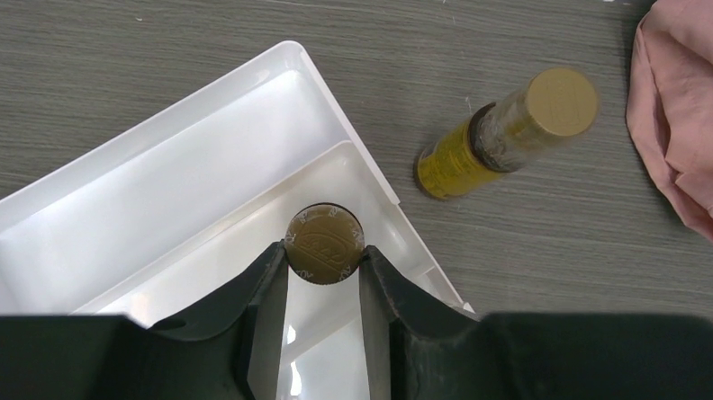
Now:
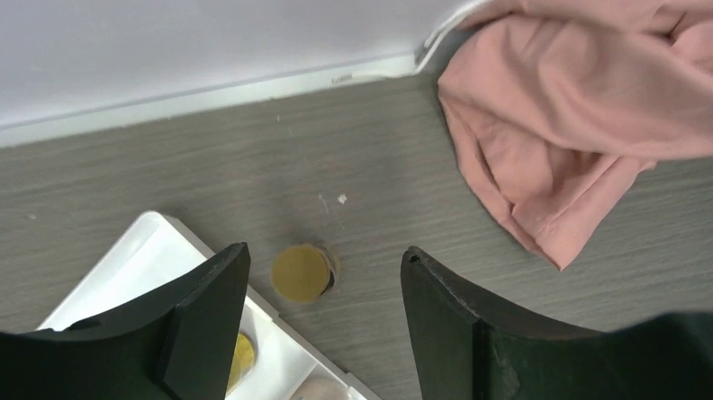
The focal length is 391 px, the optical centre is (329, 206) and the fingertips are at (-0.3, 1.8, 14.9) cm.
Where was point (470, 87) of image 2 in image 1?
[696, 19]
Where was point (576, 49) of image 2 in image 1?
out of view
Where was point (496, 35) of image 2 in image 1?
out of view
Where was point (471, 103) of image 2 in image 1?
[684, 41]
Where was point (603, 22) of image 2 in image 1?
out of view
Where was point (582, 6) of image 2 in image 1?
out of view
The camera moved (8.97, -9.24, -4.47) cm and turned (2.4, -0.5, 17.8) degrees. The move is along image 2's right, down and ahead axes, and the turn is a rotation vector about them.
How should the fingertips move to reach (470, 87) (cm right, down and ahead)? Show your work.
In image 1: (696, 19)
Lens distortion: small
Corrected for the turn = (696, 19) rotated by (-2.4, 0.5, -17.8) degrees = (622, -64)
Shift in x = 622 - 470 = 152 px
Pixels from centre = 622 - 329 = 293 px
Depth = (focal length * move right - pixels from centre * move ahead) / shift = (391 * 8.97 - 293 * (-4.47)) / 152 = (3507.27 - (-1309.71)) / 152 = 4816.98 / 152 = 31.7 cm
Right of the camera = (x - centre x) * depth / focal length = (470 - 329) * 31.7 / 391 = 11.4 cm
Down from the camera = (y - centre y) * depth / focal length = (87 - 206) * 31.7 / 391 = -9.6 cm
From the fingertips = (right, down, depth) - fingertips = (11.4, -9.6, 31.7) - (-0.3, 1.8, 14.9) = (11.7, -11.4, 16.8) cm
Would the fingertips close on that exact spot? no
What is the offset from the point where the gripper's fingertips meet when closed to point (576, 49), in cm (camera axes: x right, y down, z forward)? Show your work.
In image 1: out of view, so can't triangulate
Depth by eye ≈ 26.4 cm
Right of the camera ≈ 17.0 cm
Down from the camera ≈ -10.7 cm
From the fingertips = (right, down, depth) - fingertips = (17.0, -10.7, 26.4) - (-0.3, 1.8, 14.9) = (17.3, -12.5, 11.5) cm
Would the fingertips close on that exact spot? no
